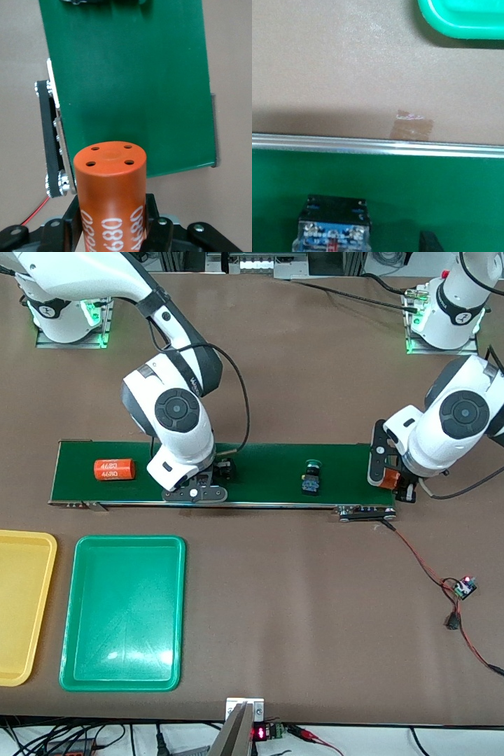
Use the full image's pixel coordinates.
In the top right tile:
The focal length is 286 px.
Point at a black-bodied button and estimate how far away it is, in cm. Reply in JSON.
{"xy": [332, 246], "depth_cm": 12.7}
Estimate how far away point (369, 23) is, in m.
0.21
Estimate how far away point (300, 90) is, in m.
0.22
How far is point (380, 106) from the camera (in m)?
0.22
